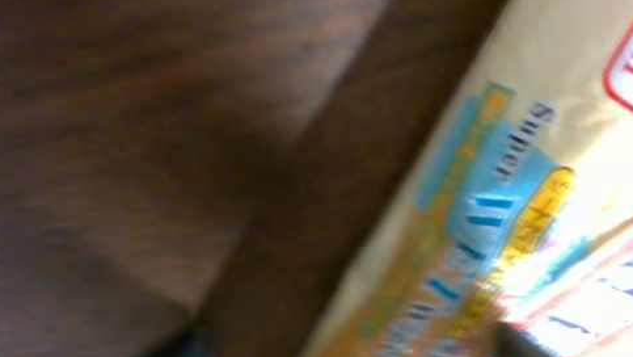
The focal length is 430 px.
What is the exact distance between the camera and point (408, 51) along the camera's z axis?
0.275 ft

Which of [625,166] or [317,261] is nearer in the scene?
[625,166]

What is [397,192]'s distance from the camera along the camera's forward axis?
0.093 metres

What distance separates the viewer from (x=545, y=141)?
0.068 meters

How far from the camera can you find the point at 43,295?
0.270 ft

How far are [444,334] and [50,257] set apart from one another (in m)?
0.074

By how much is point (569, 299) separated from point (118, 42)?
98mm

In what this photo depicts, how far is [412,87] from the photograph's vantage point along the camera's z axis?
8.7 centimetres

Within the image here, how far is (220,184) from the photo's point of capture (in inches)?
3.30

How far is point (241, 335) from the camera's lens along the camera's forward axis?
0.098 metres

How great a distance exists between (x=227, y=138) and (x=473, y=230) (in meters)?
0.048

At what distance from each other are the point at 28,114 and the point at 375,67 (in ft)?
0.197

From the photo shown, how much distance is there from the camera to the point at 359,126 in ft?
0.286

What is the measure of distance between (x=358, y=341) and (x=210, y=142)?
4.8 centimetres

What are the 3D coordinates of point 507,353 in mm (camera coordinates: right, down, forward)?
(36, 33, 77)

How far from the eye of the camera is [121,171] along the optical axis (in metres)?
0.078

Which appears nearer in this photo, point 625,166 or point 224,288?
point 625,166

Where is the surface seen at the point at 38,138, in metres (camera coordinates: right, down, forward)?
(-0.045, -0.006, 0.072)

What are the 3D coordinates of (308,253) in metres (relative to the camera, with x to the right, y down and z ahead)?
(-0.002, 0.017, 0.095)

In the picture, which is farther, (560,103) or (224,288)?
(224,288)
